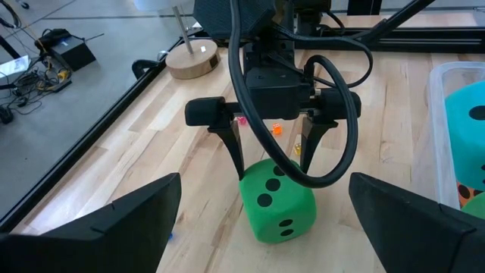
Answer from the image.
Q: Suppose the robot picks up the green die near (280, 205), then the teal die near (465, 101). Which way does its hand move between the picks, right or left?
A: right
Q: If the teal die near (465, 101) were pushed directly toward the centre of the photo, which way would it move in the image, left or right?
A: left
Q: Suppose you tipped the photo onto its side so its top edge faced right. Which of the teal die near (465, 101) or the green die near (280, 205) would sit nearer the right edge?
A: the teal die
